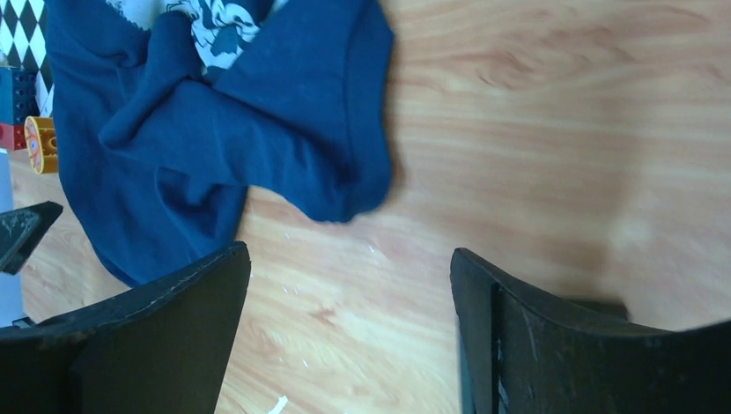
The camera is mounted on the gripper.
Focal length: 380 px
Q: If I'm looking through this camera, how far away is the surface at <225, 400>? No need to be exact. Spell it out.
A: Thirty-three centimetres.
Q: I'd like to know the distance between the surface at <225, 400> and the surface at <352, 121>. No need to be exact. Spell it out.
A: Twenty-seven centimetres.
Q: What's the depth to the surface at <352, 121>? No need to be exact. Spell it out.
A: Twenty-one centimetres.
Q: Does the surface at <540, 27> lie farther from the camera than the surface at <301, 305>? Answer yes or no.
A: No.
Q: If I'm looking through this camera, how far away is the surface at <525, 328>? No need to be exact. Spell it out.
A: Eight centimetres.
